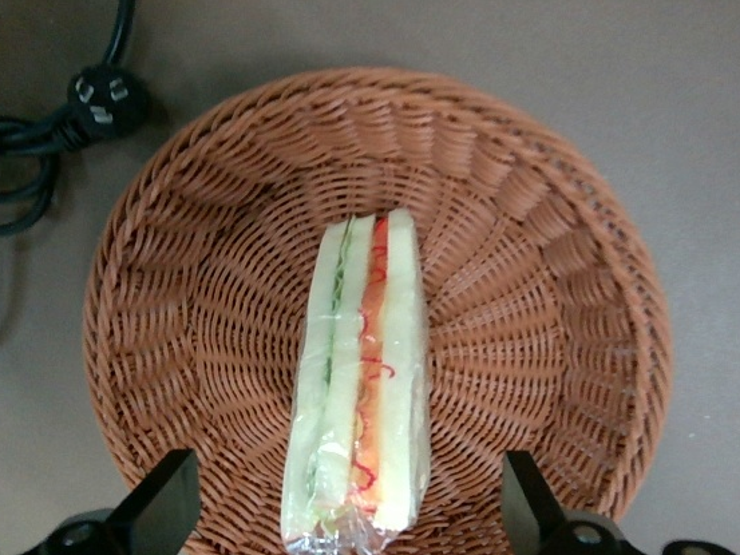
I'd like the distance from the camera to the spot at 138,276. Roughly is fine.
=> 28 centimetres or so.
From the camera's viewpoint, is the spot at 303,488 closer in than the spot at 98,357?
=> Yes
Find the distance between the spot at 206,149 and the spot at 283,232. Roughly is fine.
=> Around 6 centimetres, point to point.
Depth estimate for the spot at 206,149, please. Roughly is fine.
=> I'd say 25 centimetres.
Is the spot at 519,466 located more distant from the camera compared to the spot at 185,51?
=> No
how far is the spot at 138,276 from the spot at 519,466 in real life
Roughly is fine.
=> ~22 centimetres
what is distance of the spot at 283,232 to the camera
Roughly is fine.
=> Looks like 29 centimetres.
